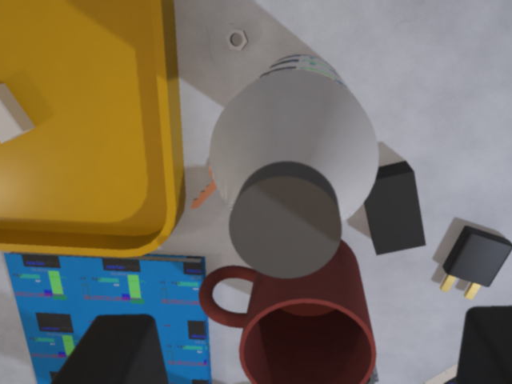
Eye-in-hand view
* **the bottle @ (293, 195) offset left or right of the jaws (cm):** left: 0.4
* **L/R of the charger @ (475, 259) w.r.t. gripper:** right
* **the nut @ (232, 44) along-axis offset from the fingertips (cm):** 22.6
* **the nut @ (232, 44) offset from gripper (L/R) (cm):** left: 4.8
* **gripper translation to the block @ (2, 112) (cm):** left: 21.1, up: 0.5 and forward: 21.5
